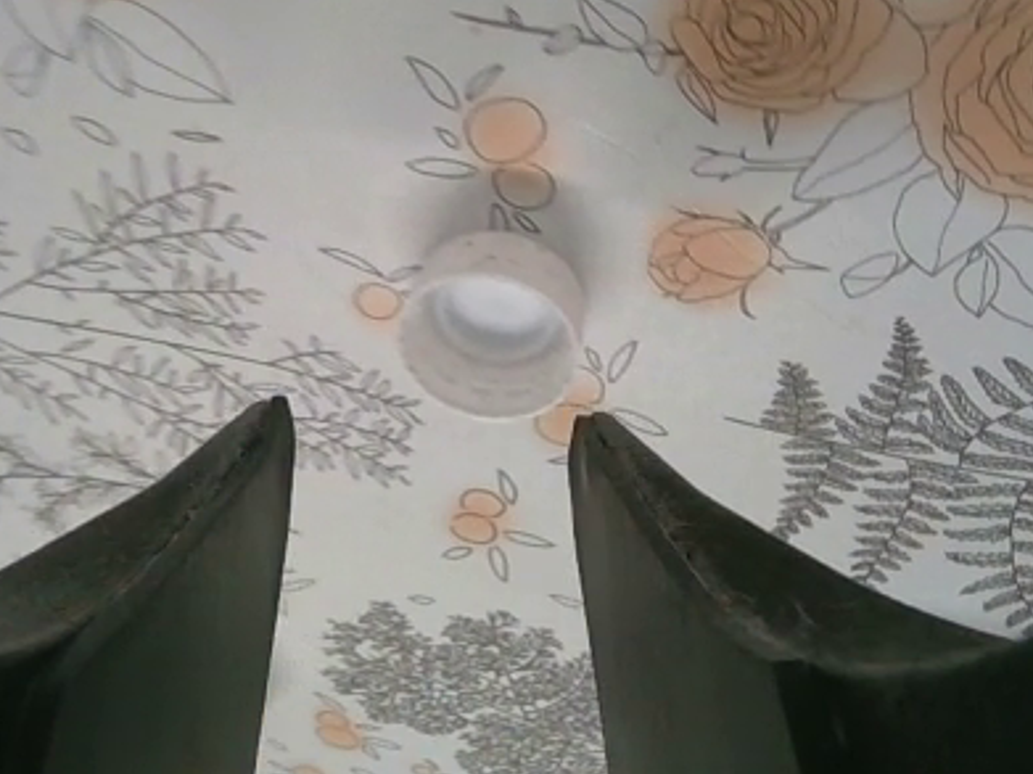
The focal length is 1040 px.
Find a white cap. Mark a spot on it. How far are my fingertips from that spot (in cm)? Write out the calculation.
Where the fingertips would meet: pixel (428, 428), depth ≈ 14.9 cm
White cap: pixel (492, 323), depth ≈ 18.5 cm
Ahead = object depth − fingertip depth = 18.5 − 14.9 = 3.6 cm
Right of the fingertips ≈ 1.1 cm
Down from the fingertips ≈ -1.4 cm
Total distance = √(ahead² + right² + down²) = √(3.6² + 1.1² + (-1.4)²) = 4.0 cm
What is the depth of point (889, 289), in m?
0.165
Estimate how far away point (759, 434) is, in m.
0.187
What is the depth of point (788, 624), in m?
0.073
